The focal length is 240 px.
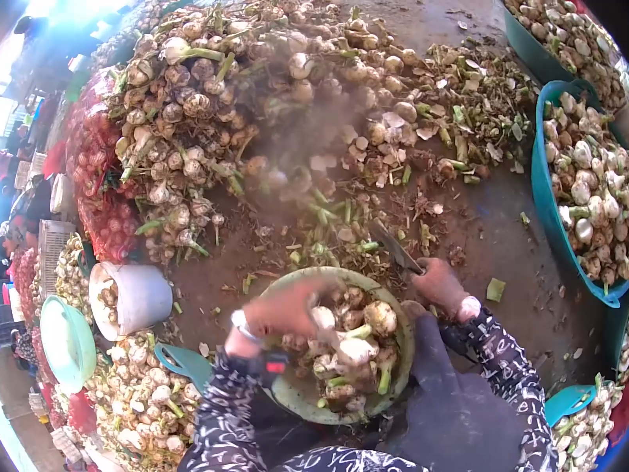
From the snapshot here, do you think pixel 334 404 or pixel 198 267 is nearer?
pixel 334 404

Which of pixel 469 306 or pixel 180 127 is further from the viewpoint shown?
pixel 180 127

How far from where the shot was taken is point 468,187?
1.564 feet

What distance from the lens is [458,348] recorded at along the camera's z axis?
1.096 feet

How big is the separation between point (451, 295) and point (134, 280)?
0.790 meters

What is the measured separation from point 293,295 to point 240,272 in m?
0.364

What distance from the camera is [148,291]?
614mm

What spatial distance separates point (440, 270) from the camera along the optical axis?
0.360 metres

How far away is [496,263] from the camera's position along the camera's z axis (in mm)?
449

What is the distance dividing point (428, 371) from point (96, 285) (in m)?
0.924

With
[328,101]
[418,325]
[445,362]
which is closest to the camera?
[445,362]

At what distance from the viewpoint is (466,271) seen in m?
0.474

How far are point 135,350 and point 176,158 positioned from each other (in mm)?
512

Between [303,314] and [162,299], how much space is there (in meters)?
0.611

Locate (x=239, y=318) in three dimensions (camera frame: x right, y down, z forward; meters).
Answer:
(-0.100, 0.110, 0.301)

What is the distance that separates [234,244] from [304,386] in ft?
1.385

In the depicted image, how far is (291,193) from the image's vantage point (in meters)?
0.595

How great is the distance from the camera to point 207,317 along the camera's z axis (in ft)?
2.170

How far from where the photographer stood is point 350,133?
52.9 centimetres

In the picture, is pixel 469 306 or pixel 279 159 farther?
pixel 279 159

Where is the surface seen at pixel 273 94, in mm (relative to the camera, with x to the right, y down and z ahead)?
(-82, -297, 440)

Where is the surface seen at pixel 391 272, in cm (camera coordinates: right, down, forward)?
(17.4, 8.1, 52.6)

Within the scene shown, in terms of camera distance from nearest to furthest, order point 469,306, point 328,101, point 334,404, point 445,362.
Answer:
1. point 445,362
2. point 469,306
3. point 334,404
4. point 328,101
